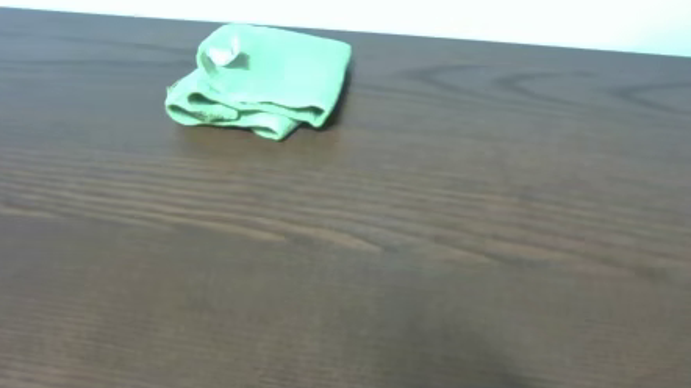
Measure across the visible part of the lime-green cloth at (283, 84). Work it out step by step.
Physical size ~ 11.9 cm
Edge pixels: (194, 70), (337, 94)
Size in pixels = sqrt((337 - 194)**2 + (94 - 70)**2) = 145 px
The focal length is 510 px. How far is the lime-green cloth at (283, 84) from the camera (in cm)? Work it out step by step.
Distance = focal length * physical size / size in pixels = 510 * 11.9 / 145 = 41.9 cm
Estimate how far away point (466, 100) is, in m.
0.471
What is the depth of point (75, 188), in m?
0.361
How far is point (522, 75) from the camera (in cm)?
51.3
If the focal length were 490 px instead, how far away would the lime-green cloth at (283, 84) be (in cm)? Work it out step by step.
Distance = focal length * physical size / size in pixels = 490 * 11.9 / 145 = 40.2 cm
